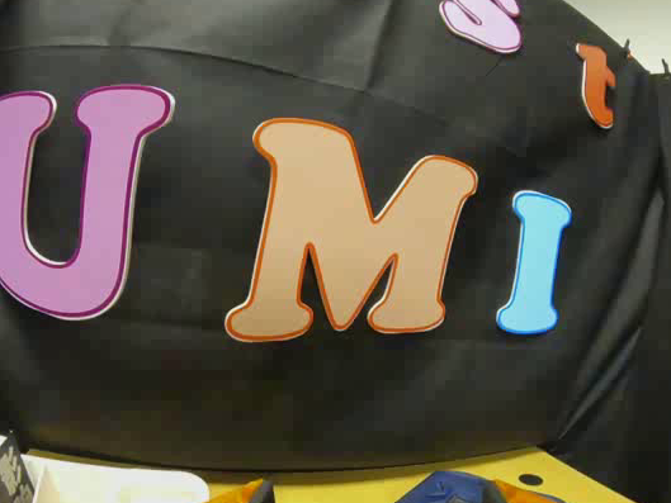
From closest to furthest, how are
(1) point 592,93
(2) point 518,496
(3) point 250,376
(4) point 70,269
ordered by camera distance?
(2) point 518,496, (4) point 70,269, (3) point 250,376, (1) point 592,93

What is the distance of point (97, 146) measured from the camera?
1.179 ft

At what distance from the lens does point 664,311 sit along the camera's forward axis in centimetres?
70.7

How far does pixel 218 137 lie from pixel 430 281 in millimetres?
352

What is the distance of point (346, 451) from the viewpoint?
59.6 cm

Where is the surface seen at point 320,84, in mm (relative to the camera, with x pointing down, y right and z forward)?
(-240, -24, 472)

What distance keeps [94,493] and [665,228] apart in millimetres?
1194

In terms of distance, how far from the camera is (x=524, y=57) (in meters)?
0.557

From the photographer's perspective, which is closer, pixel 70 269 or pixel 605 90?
pixel 70 269

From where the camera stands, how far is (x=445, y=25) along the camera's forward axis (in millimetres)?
510

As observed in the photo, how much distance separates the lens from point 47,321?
42.3 centimetres

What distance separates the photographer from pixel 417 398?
605 mm

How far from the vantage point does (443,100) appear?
51.5 centimetres

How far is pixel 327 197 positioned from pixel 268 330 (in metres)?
0.200

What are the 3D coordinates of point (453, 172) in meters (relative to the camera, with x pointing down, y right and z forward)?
(-0.126, 0.157, 0.530)

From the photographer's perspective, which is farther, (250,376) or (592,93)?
(592,93)

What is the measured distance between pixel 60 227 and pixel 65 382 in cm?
24.6

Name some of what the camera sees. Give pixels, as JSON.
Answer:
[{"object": "white bookshelf", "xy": [107, 501]}]
